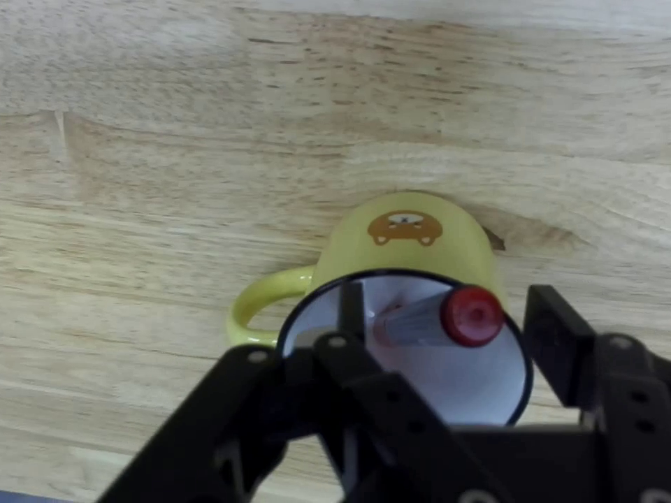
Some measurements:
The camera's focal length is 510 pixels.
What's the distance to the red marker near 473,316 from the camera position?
about 5.9 inches

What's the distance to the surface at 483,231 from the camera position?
about 9.6 inches

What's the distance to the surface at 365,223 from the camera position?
about 8.8 inches

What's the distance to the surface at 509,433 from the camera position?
about 3.7 inches

